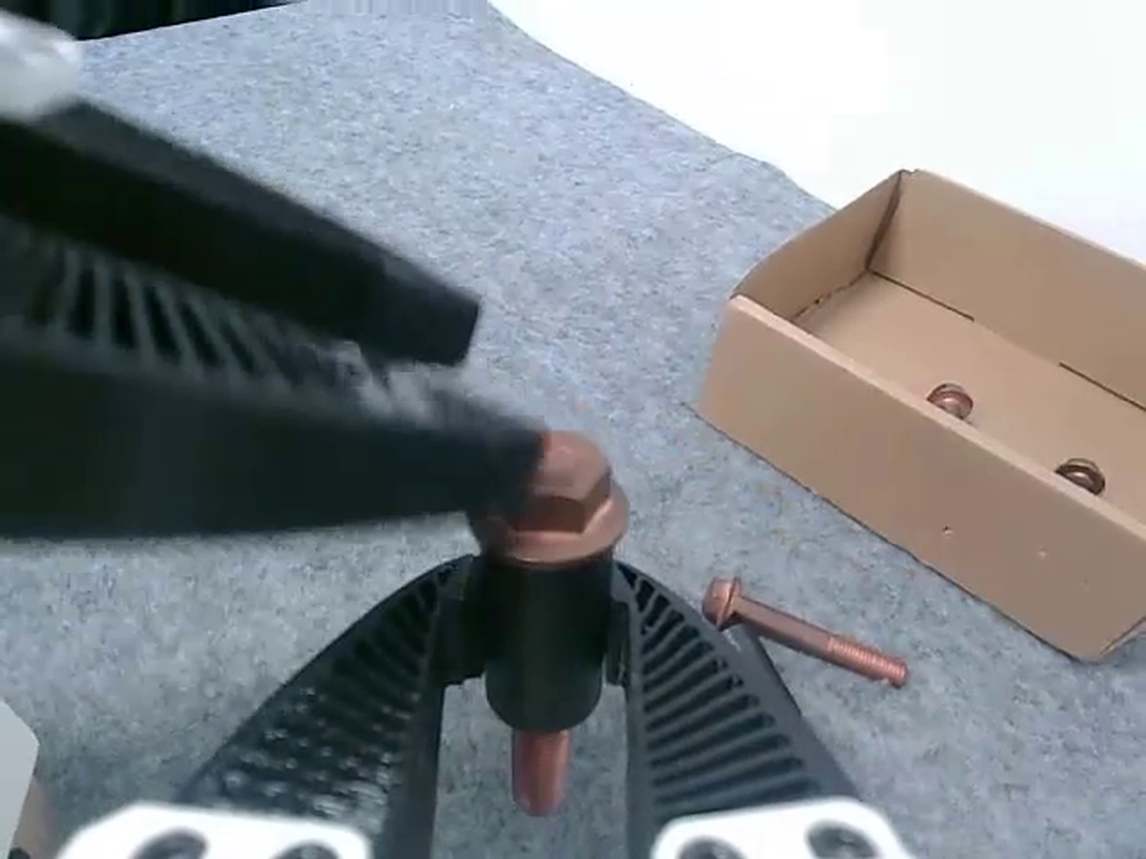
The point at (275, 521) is 0.190 m above the table.
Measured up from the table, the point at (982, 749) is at 0.000 m.
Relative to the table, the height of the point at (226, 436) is 0.199 m.
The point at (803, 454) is 0.016 m above the table.
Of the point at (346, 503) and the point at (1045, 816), the point at (1045, 816) is lower.
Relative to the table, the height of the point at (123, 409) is 0.204 m.
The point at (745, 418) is 0.016 m above the table.
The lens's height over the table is 0.258 m.
